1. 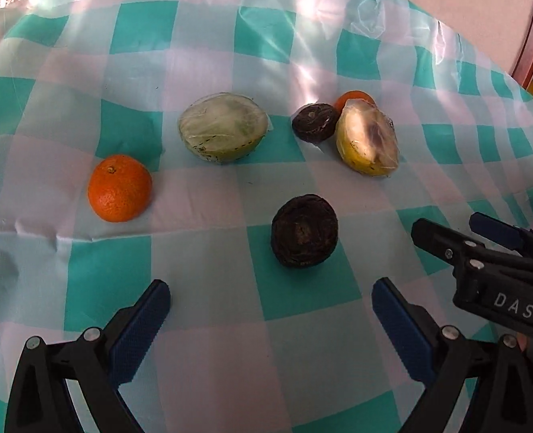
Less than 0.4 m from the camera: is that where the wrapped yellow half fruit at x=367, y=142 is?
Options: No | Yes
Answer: Yes
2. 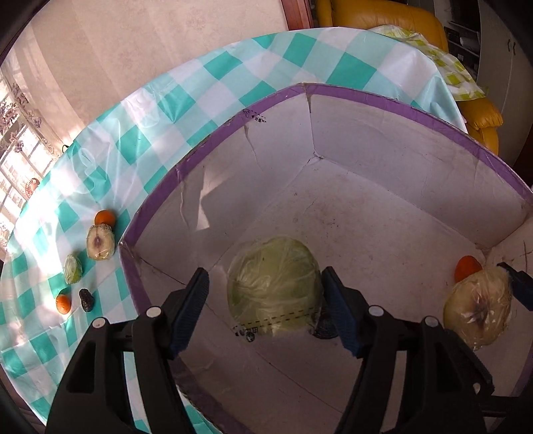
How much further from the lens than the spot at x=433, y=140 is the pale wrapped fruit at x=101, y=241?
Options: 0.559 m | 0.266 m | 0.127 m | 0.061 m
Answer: 0.127 m
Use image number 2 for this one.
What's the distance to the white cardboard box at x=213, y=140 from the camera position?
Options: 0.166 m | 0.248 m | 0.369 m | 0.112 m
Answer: 0.166 m
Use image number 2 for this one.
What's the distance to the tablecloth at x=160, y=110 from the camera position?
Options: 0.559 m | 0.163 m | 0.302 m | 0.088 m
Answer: 0.302 m
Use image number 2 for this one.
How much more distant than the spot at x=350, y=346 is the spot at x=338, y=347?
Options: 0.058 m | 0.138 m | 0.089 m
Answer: 0.089 m
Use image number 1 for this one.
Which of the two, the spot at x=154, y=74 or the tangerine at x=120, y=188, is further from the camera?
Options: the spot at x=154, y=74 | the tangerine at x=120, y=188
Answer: the spot at x=154, y=74
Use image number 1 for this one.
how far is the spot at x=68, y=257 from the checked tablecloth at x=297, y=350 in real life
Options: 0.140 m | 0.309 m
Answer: 0.140 m
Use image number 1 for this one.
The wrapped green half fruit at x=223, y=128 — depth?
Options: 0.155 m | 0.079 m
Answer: 0.155 m
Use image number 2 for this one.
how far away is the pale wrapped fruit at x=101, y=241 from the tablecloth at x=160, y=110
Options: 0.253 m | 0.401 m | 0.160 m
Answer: 0.253 m
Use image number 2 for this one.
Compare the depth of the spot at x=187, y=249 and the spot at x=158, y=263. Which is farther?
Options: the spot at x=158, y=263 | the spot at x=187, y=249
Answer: the spot at x=187, y=249
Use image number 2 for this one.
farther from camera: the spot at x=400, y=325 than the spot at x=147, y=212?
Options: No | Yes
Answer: No
